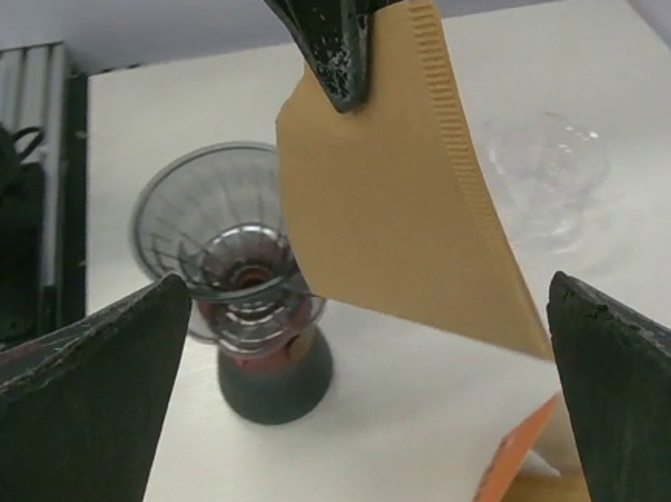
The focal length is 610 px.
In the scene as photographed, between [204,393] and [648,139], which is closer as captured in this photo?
[204,393]

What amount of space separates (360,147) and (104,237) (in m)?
0.468

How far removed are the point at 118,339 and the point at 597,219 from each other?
54.8cm

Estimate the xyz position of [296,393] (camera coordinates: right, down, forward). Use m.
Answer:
(-0.027, 0.103, 0.450)

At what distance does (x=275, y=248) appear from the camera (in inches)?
14.88

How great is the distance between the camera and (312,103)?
7.01 inches

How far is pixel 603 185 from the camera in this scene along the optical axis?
1.954 feet

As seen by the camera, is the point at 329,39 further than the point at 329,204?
No

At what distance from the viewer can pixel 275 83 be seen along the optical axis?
700 millimetres

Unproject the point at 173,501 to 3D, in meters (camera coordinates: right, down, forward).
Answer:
(-0.114, 0.177, 0.448)

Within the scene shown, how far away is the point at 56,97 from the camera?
0.699m

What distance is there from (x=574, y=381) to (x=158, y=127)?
611 millimetres

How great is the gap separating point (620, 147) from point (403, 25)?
22.46 inches

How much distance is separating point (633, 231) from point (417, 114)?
0.490 meters

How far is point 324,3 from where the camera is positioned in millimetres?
148

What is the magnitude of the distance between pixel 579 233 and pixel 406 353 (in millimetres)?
210

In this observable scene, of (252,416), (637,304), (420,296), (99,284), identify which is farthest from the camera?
(99,284)

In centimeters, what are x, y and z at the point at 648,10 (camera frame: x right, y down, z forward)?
(41.6, -32.1, 75.0)

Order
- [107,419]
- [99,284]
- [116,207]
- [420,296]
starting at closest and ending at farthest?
[107,419] < [420,296] < [99,284] < [116,207]

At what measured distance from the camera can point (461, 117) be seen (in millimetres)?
144

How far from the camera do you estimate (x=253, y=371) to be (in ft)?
1.338

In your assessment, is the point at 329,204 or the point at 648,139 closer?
the point at 329,204

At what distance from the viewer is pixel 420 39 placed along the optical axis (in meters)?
0.137
